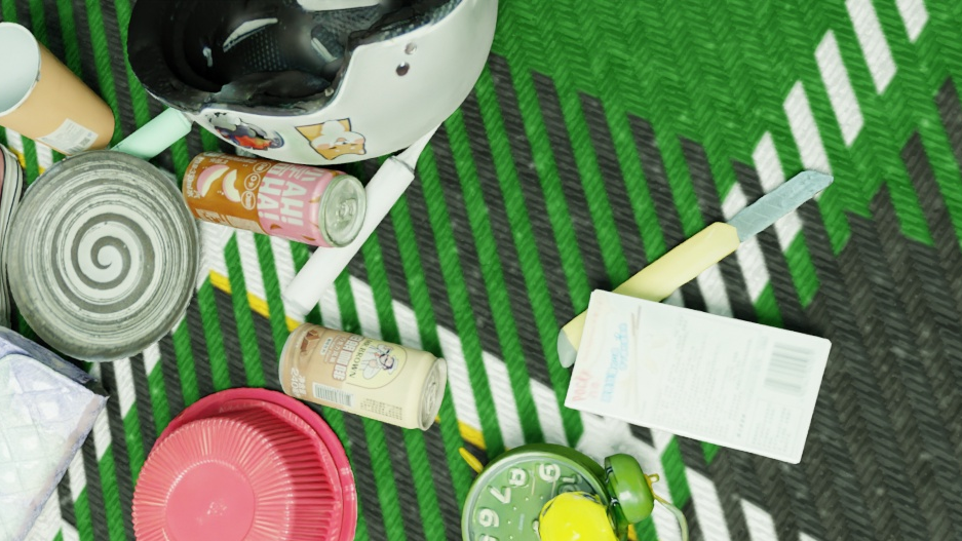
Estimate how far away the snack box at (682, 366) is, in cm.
64.2
